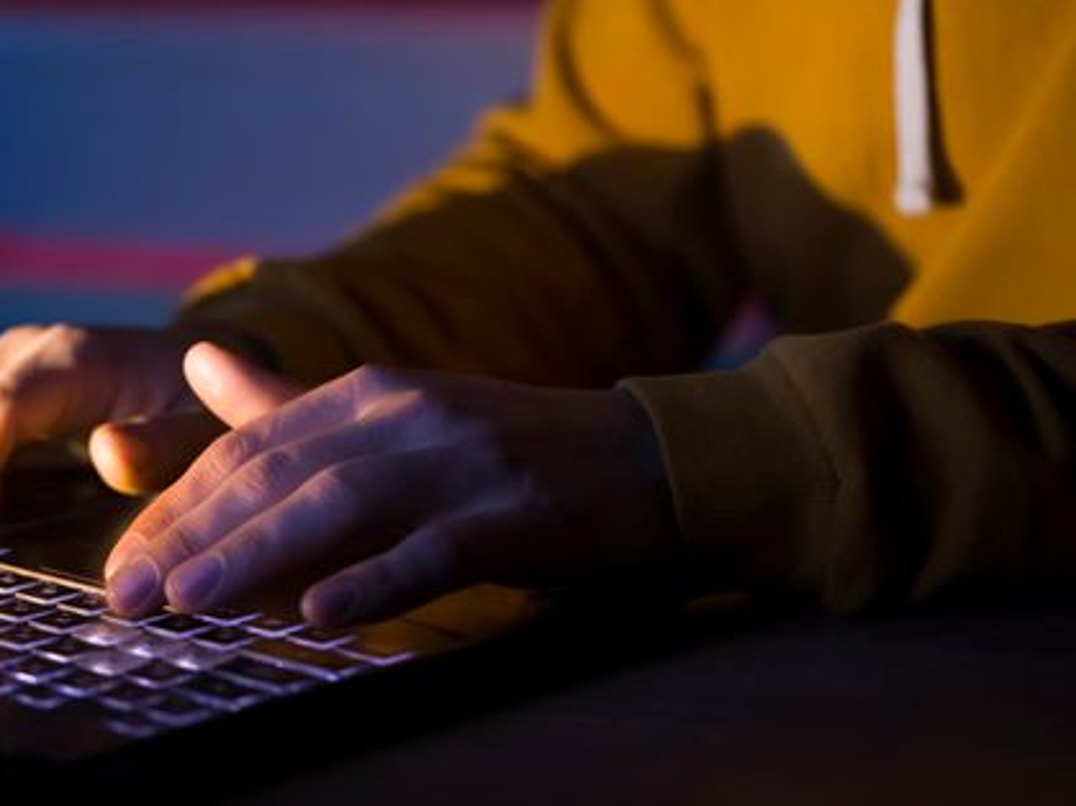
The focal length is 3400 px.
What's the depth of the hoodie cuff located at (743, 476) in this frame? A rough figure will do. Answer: Roughly 1093 mm
